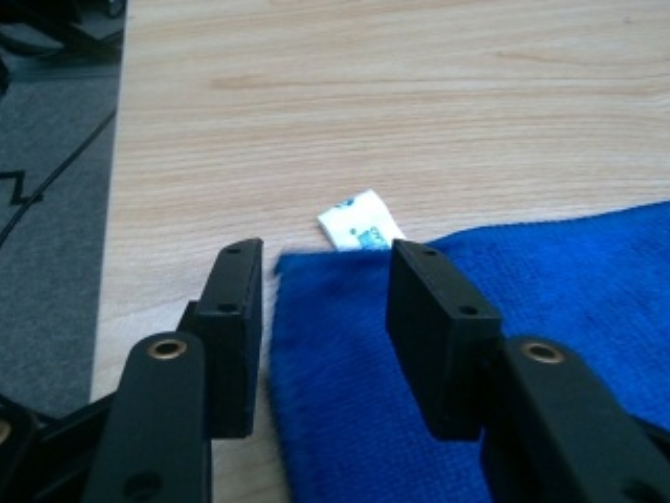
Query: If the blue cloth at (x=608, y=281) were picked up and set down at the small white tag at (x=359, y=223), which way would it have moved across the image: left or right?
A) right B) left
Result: B)
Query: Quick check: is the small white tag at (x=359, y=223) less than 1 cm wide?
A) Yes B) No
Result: B)
